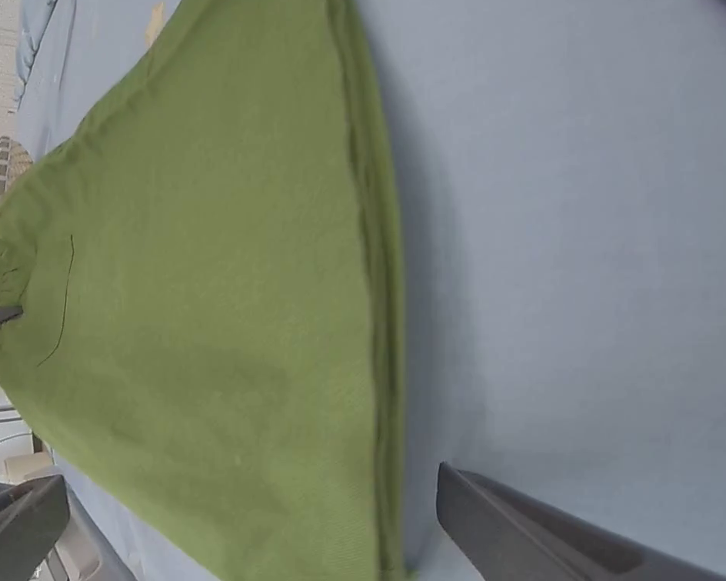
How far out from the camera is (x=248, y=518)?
131 mm

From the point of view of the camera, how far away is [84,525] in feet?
1.060

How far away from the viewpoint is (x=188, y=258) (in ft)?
0.542

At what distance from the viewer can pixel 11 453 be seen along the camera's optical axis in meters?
2.414

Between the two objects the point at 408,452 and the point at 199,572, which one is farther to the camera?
the point at 199,572

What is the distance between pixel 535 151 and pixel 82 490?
1.527 feet

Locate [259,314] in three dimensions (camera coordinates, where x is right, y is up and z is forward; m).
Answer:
(-0.036, -0.008, 0.136)

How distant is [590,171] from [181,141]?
0.543 ft

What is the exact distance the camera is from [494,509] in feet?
0.251

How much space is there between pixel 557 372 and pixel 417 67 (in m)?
0.090

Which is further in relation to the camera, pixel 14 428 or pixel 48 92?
pixel 14 428

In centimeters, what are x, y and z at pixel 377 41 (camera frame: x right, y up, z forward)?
(0.8, 7.9, 11.9)

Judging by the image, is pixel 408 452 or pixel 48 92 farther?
pixel 48 92

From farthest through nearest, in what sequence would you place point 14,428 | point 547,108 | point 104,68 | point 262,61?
point 14,428 > point 104,68 > point 262,61 > point 547,108

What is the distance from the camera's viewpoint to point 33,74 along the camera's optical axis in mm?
722

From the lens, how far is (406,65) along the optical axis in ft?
0.373

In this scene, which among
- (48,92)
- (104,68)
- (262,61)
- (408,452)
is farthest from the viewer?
(48,92)

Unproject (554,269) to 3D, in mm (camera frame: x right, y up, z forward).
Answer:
(44, 5, 92)

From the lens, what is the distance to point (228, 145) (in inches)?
5.85

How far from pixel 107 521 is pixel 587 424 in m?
0.367

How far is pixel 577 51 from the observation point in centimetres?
8.6

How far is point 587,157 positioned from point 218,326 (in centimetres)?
13.4
